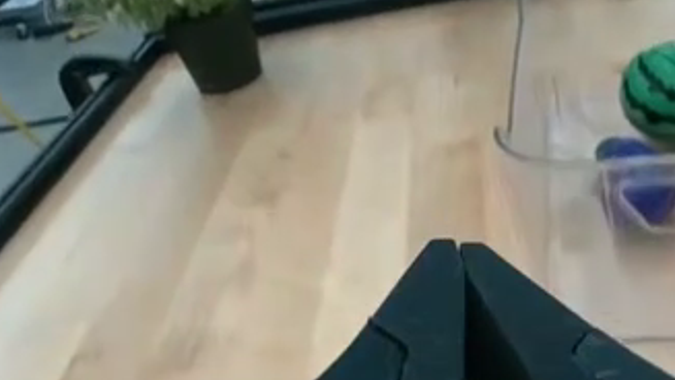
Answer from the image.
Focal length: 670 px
Out of point 389,65 and point 585,50, which is closer in? Answer in a sentence.
=> Between point 389,65 and point 585,50, the one closer to the camera is point 585,50.
From where this photo was taken, how far away is point 415,93? Round it. Answer in a sentence.
=> The distance from the camera to point 415,93 is 22 in.
Distance of point 448,149 from camera < 10 in? Yes or no?
=> No.
Of the two, point 436,122 and point 292,312, which is closest to the camera? Answer in a sentence.
=> Out of point 436,122 and point 292,312, closest to the camera is point 292,312.
From this vantage point, how far off is point 364,232? Round it. Answer in a sentence.
=> Looking through the camera, point 364,232 is about 16 in away.
Give the 3D distance separating point 448,149 and point 415,93. Round it. Answer in a sentence.
=> The Euclidean distance from point 448,149 to point 415,93 measures 4 in.
Point 292,312 from point 389,65, distance? Round it. Answer in a sentence.
=> The segment joining point 292,312 and point 389,65 has a length of 12 in.
